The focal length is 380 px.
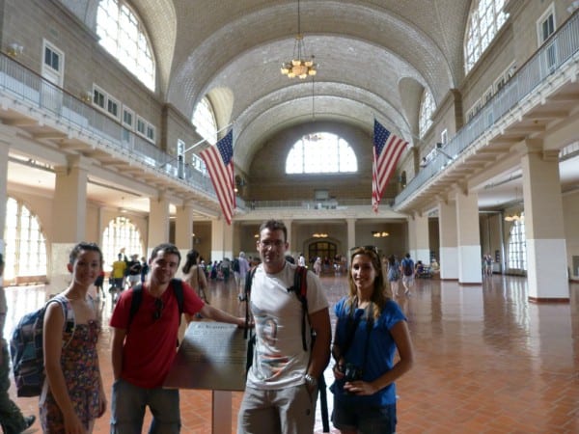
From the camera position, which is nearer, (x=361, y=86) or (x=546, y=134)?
(x=546, y=134)

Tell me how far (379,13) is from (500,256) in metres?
19.2

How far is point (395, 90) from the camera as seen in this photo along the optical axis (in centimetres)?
2664

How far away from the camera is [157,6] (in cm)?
1803

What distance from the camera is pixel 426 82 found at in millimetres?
21625

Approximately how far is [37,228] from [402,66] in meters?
22.3

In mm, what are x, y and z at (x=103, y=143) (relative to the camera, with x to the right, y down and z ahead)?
(-5937, -2359, 12250)

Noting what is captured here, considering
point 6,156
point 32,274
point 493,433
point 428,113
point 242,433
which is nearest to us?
point 242,433

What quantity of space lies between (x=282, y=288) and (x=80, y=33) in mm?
15135

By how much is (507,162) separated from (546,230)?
2935 millimetres

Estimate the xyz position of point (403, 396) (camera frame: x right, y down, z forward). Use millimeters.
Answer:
(1239, 1950, 4152)

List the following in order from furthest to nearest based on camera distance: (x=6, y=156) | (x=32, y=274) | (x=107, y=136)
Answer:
(x=32, y=274)
(x=107, y=136)
(x=6, y=156)

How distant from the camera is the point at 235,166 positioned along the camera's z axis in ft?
115

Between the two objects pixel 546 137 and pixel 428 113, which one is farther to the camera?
pixel 428 113

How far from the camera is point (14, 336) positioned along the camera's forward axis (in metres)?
2.03

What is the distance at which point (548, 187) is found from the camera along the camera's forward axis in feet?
36.7

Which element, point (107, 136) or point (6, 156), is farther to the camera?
point (107, 136)

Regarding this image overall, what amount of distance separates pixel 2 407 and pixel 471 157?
13.8m

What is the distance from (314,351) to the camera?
203 centimetres

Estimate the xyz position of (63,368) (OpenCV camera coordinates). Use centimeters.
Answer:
(-120, 80, 203)

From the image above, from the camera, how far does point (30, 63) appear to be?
11.1 m

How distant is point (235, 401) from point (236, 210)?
79.6 ft

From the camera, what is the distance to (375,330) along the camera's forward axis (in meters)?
2.05
